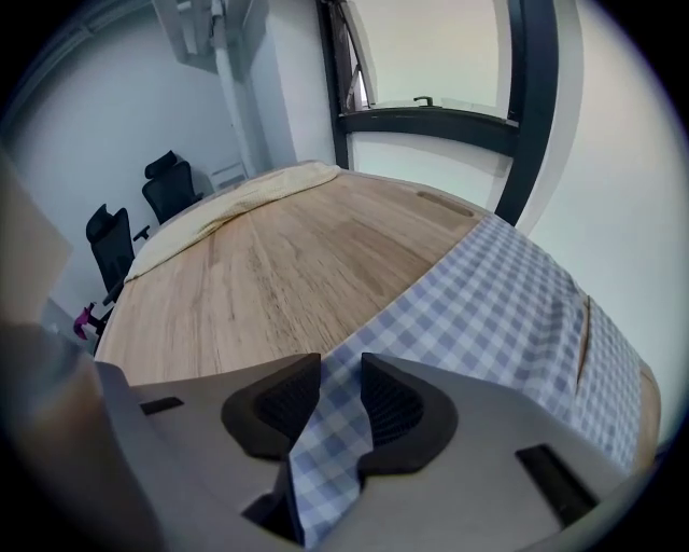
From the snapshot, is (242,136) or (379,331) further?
(242,136)

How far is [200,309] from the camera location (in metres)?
0.151

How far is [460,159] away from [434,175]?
13.0cm

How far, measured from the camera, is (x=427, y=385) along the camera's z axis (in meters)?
0.061

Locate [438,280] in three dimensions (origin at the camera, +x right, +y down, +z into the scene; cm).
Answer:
(9.8, 0.7, 14.8)

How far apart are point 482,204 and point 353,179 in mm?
476

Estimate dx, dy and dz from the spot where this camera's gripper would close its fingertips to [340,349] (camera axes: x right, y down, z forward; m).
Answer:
(0.007, 0.004, 0.009)

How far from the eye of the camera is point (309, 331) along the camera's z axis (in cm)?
12.8

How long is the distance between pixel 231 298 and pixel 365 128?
3.042 feet

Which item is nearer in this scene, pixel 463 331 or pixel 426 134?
pixel 463 331

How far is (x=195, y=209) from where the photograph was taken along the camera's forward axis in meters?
0.423

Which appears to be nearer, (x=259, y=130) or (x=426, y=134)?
(x=426, y=134)

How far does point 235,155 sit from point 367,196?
5.824 feet

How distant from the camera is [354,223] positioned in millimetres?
230

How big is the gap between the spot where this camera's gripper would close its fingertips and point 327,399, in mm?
34

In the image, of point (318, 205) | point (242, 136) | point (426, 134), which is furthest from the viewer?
point (242, 136)

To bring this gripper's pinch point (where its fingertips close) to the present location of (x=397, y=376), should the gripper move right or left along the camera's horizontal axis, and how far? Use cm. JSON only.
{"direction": "right", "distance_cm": 3.6}

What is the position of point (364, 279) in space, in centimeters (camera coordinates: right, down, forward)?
(2.4, 0.6, 15.9)

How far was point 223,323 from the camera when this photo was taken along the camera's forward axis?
0.453 ft

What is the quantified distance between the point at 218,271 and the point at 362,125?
0.916m

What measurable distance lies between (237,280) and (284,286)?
0.067 metres

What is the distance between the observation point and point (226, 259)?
209mm

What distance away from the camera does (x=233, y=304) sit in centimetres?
15.3

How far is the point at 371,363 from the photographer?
0.093 metres

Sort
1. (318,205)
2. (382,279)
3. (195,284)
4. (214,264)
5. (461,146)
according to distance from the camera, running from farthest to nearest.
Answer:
(461,146) > (318,205) > (214,264) > (195,284) > (382,279)

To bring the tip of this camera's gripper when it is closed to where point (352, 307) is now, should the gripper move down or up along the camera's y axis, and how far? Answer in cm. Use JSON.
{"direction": "up", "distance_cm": 2.3}

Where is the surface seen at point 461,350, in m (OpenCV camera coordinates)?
(0.093, 0.059, 0.101)
